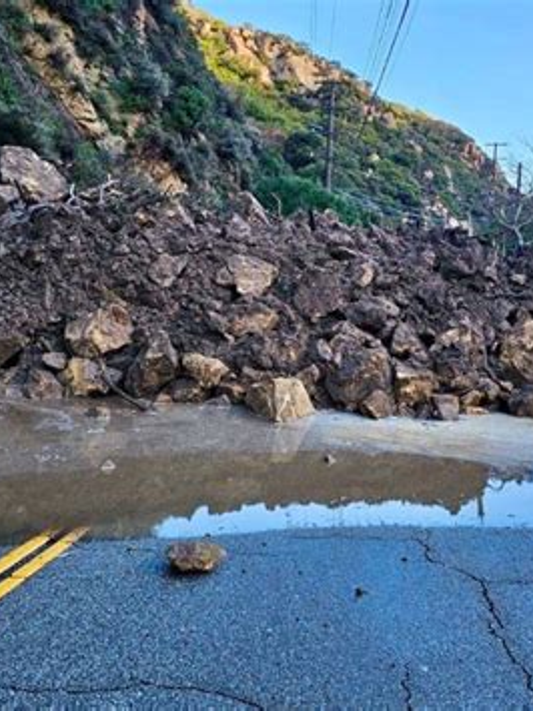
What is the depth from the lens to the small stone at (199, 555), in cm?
389.8
